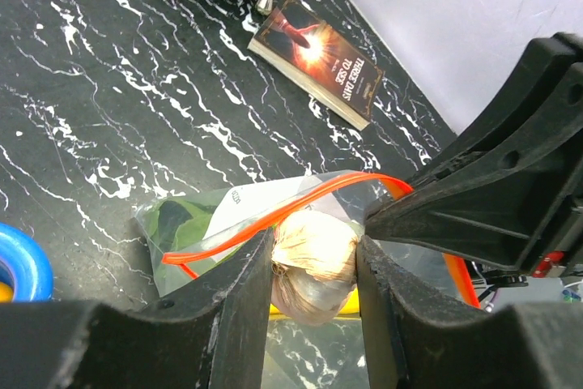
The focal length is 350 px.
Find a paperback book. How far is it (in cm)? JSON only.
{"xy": [318, 61], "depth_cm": 53.9}
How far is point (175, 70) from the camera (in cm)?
42.6
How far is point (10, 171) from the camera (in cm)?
31.4
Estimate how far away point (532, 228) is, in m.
0.164
